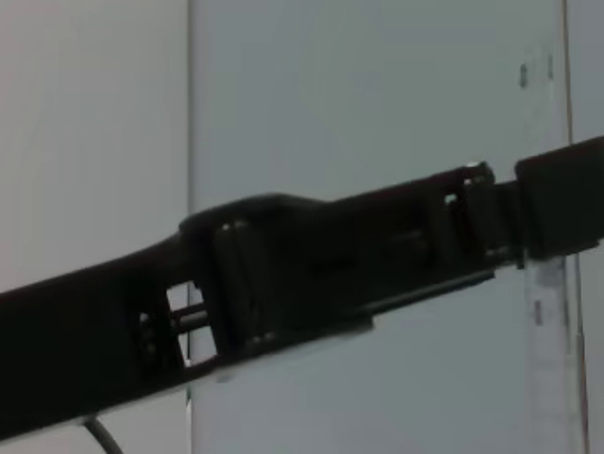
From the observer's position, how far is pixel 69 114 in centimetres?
81.8

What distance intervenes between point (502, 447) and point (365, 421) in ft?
0.398

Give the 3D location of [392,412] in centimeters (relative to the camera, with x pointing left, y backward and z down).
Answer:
(-5.6, -67.2, 11.5)

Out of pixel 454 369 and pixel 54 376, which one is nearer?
pixel 54 376

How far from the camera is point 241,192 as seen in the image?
0.820m

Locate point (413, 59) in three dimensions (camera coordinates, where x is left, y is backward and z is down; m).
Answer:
(-0.069, -0.661, -0.104)

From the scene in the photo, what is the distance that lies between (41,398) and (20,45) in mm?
688

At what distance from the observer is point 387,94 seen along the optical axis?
0.683 m

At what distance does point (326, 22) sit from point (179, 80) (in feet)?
0.577

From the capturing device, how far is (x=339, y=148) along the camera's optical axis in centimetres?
72.2

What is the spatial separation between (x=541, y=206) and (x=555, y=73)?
460 mm

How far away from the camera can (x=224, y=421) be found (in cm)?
83.3

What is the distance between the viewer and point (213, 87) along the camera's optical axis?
853 mm

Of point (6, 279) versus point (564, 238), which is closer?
point (564, 238)

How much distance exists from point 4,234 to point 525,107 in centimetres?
39.9

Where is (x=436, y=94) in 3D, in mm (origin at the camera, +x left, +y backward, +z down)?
(-81, -643, -80)

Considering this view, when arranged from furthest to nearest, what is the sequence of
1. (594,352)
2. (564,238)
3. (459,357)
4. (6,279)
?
(6,279) → (459,357) → (594,352) → (564,238)

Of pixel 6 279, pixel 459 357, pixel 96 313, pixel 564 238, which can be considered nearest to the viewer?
pixel 564 238

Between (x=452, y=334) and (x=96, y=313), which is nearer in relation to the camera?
(x=96, y=313)

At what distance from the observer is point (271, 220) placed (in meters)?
0.129

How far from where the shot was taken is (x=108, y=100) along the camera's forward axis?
2.740 feet

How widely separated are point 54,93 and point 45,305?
2.252 ft

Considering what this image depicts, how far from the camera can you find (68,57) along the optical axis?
2.685 ft
